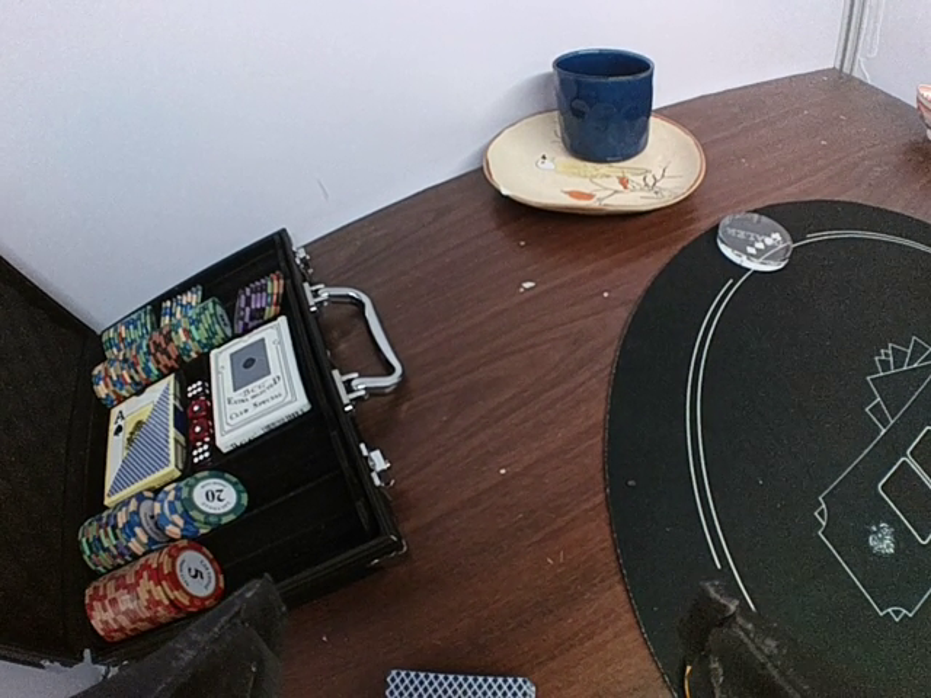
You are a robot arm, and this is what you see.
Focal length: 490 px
By how much, and which way, is the blue mug off to the side of the gripper?
[a] 9.5 centimetres left [b] 9.5 centimetres right
b
Figure out the distance from the fingertips to the case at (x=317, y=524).
[a] 31.6 centimetres [b] 10.2 centimetres [c] 5.8 centimetres [d] 18.0 centimetres
d
Report the distance the blue mug lies ahead of the fingertips along the gripper's heading.
[a] 22.8 centimetres [b] 34.1 centimetres
b
In the wrist cam, what up/down offset separates the end effector's pointing axis from the blue mug?
[a] 15.1 centimetres down [b] 15.1 centimetres up
b
